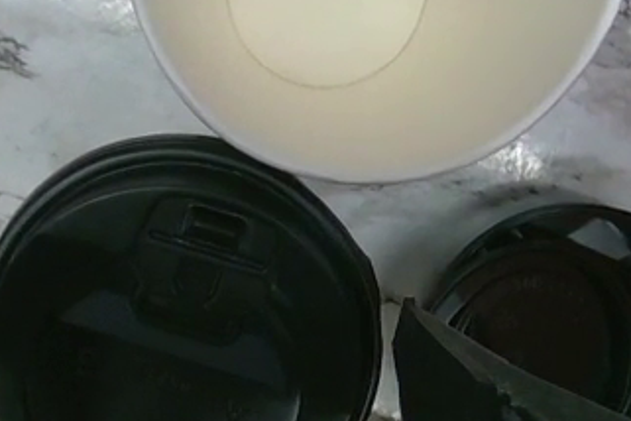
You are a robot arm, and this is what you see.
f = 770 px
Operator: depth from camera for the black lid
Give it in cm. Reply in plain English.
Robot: That's 15.0cm.
